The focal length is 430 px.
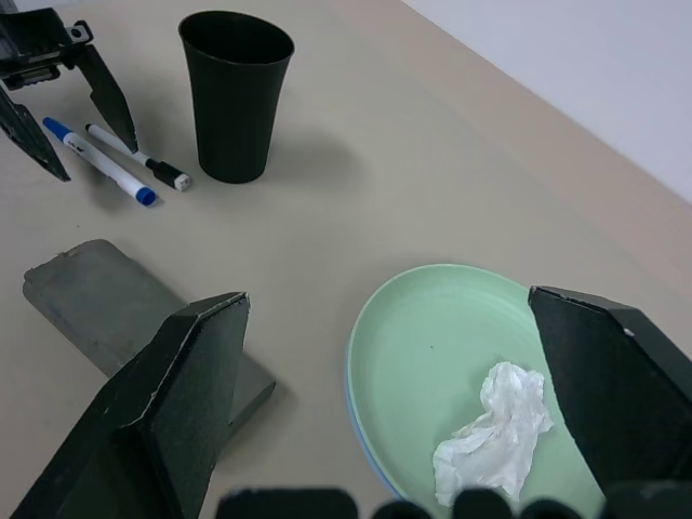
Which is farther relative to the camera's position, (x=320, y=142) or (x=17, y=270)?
(x=320, y=142)

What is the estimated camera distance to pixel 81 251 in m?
0.263

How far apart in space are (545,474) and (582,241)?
26.9cm

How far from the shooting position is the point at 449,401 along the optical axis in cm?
27.7

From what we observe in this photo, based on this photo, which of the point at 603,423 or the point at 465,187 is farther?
the point at 465,187

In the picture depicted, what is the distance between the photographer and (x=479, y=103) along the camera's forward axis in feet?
1.915

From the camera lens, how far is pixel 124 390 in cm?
6.3

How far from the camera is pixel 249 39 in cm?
33.2

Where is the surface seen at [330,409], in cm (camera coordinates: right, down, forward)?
(-0.6, 9.1, 26.0)

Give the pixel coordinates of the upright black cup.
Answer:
[236, 93]

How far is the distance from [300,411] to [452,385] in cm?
10.5

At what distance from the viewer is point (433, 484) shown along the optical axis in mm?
241

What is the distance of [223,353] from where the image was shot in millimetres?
88

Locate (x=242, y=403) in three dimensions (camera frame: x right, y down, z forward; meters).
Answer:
(-0.052, 0.076, 0.227)

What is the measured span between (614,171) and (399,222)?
0.359 meters

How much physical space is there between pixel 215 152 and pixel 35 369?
0.645 ft

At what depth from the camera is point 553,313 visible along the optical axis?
0.300 feet

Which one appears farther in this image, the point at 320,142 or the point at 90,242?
the point at 320,142
